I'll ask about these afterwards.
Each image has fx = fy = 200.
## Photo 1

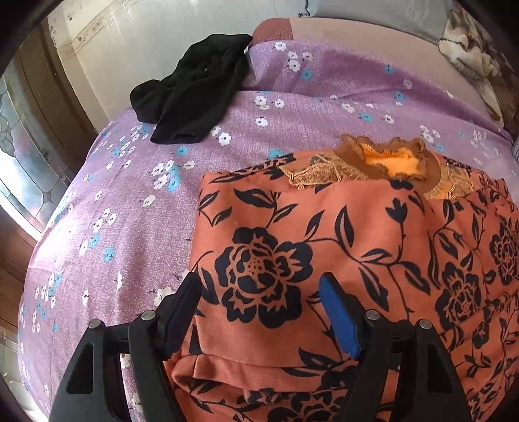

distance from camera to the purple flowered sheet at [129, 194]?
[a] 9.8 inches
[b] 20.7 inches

a

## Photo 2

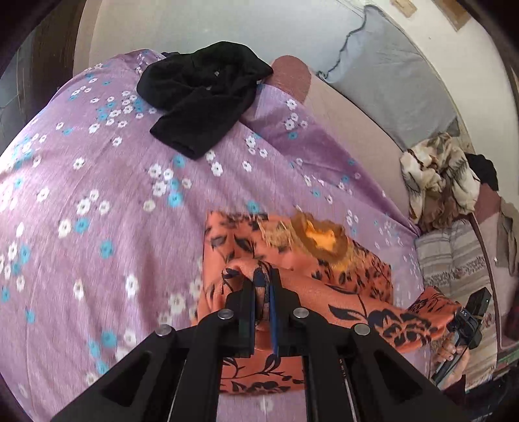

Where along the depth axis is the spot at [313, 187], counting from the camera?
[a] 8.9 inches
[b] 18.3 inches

b

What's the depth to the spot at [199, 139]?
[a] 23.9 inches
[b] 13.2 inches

b

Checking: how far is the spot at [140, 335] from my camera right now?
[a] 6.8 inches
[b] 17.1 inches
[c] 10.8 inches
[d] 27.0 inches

a

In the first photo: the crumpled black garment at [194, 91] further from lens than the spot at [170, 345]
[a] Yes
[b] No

a

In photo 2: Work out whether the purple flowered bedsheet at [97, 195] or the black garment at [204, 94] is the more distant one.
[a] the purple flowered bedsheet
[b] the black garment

b

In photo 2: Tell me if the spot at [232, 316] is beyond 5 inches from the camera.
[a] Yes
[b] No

b

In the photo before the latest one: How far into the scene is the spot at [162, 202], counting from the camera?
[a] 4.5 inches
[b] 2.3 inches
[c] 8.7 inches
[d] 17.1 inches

c

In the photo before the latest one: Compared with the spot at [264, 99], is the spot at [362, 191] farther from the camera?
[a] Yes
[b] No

b

